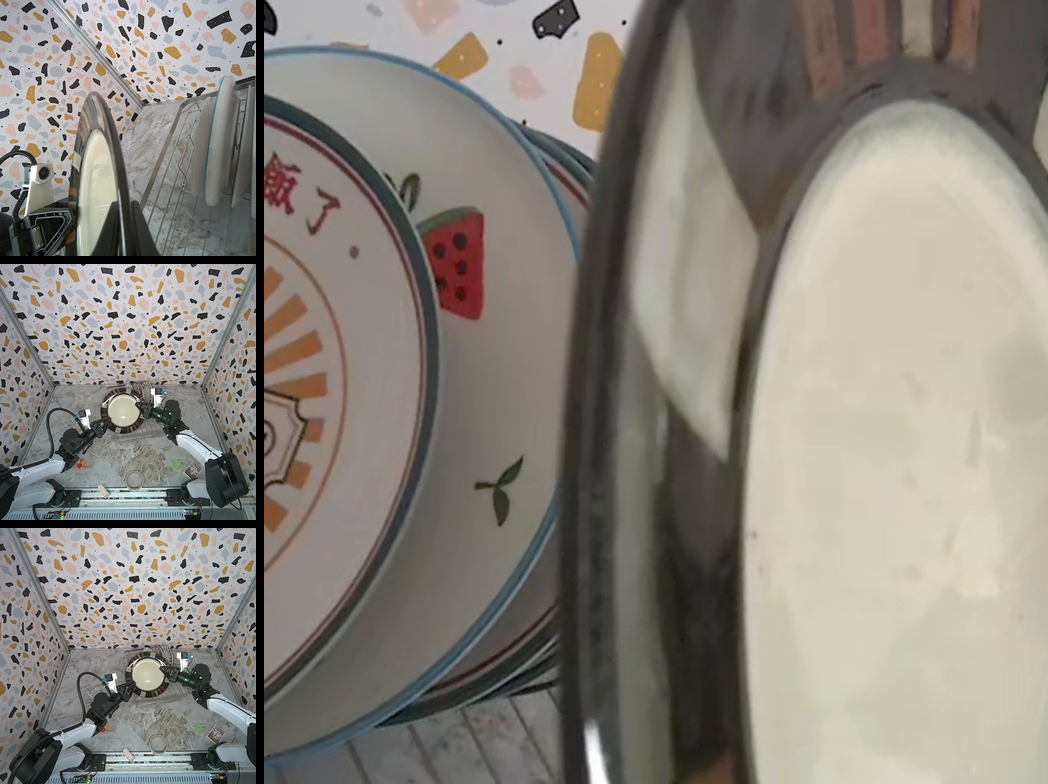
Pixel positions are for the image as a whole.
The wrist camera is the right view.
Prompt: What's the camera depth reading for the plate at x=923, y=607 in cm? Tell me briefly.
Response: Around 14.1 centimetres.

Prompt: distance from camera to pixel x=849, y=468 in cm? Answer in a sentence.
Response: The camera is 13.0 centimetres from pixel x=849, y=468.

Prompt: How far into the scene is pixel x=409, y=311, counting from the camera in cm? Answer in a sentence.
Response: Its depth is about 28.5 centimetres.

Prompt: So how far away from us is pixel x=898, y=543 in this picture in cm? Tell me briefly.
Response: About 13.8 centimetres.

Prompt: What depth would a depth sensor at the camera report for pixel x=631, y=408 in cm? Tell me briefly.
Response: Close to 7.2 centimetres.

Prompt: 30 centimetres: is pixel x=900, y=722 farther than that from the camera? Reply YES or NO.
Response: NO

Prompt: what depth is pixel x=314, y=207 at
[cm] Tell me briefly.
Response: Looks like 30.3 centimetres.

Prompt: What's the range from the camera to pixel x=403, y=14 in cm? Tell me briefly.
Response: Estimated at 56.5 centimetres.

